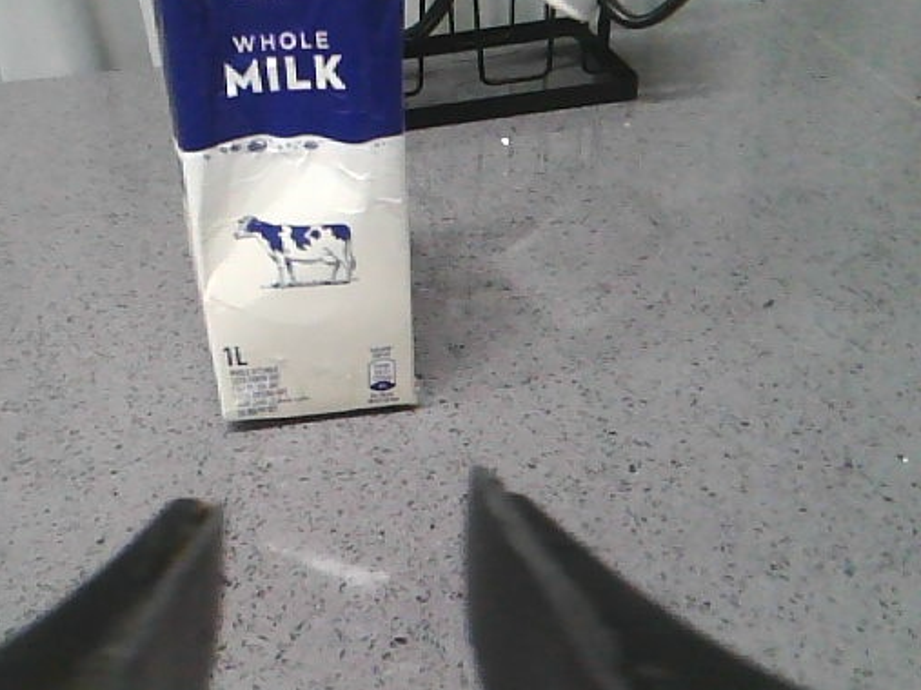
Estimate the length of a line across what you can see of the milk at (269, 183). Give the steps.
Real span: about 7.0 cm
Endpoints: (185, 187), (406, 179)
Span in the image = sqrt((406 - 185)^2 + (187 - 179)^2) = 221 px
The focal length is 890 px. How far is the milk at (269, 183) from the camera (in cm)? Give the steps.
Distance = focal length * real span / span in the image = 890 * 7.0 / 221 = 28.2 cm
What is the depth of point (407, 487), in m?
0.306
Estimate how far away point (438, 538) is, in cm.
28.7
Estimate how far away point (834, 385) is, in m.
0.325
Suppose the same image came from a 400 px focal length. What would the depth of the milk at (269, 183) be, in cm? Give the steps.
Distance = focal length * real span / span in the image = 400 * 7.0 / 221 = 12.7 cm
